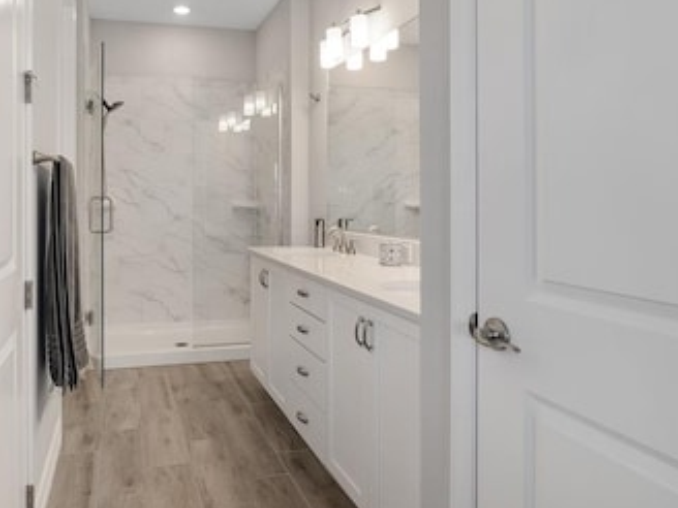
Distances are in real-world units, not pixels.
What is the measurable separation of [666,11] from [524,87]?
0.26m

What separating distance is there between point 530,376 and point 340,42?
2.28m

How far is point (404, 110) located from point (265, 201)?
177cm

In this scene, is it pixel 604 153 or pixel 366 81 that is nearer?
pixel 604 153

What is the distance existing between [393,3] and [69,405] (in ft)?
9.01

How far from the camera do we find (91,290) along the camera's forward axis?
3334 mm

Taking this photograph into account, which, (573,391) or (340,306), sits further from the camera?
(340,306)

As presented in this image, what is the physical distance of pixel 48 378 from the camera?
78.5 inches

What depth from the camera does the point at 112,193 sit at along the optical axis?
155 inches

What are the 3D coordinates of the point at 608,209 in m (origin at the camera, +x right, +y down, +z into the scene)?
(0.43, -0.08, 0.97)

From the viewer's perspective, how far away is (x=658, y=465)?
37.8 inches

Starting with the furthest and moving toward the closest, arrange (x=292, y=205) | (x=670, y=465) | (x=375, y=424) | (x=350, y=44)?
(x=292, y=205) > (x=350, y=44) > (x=375, y=424) > (x=670, y=465)

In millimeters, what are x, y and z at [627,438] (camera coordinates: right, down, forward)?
(440, 284, 987)

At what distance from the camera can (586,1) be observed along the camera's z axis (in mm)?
961

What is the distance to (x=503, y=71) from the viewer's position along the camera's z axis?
1.12 meters

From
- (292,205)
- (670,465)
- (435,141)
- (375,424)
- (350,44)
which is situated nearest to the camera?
(670,465)

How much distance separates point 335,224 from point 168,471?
65.7 inches

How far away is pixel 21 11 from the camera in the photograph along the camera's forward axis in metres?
1.32

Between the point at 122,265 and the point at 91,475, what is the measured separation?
2147mm

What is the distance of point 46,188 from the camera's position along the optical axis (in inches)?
71.4

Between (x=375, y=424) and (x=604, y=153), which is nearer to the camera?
(x=604, y=153)

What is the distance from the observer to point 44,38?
5.82 feet

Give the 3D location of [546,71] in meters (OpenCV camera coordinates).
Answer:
(0.37, -0.35, 1.04)
